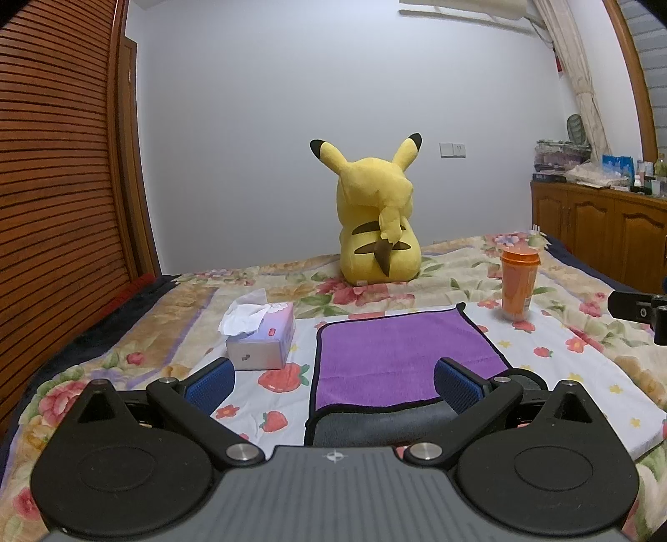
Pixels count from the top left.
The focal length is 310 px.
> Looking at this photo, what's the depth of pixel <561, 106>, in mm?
Its depth is about 1527 mm.
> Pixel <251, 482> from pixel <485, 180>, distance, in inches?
Approximately 83.3 in.
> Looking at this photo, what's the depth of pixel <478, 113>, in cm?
It's 161.5 cm away.
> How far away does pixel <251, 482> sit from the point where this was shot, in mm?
Looks like 50 mm.
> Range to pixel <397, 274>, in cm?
Maybe 84.4 cm.
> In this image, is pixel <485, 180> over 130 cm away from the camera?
yes
